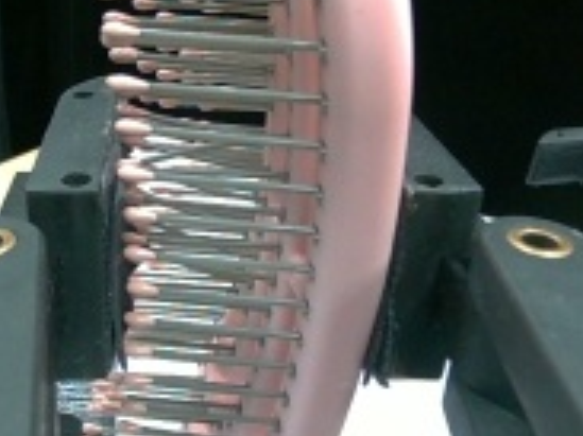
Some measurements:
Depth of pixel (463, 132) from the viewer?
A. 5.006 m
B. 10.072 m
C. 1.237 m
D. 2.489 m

C

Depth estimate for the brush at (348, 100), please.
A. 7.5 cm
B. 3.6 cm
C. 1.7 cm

A

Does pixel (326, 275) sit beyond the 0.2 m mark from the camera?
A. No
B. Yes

A

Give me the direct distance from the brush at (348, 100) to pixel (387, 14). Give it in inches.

0.4 in.

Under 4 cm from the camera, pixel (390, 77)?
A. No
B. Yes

A

